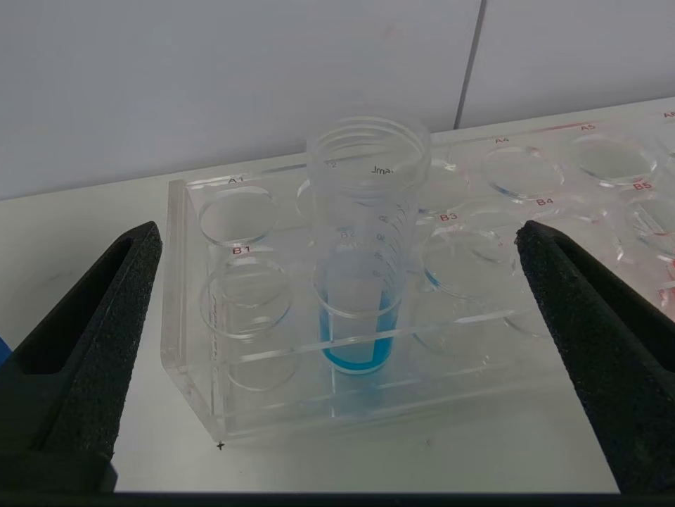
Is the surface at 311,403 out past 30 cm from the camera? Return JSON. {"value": false}
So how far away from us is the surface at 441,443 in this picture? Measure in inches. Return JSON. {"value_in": 7.9}
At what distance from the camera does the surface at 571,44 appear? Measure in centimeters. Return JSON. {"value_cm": 29.4}
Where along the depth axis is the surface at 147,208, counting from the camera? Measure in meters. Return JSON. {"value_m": 0.276}
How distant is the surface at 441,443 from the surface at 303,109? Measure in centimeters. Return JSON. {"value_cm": 20.3}
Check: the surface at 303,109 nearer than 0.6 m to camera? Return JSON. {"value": true}
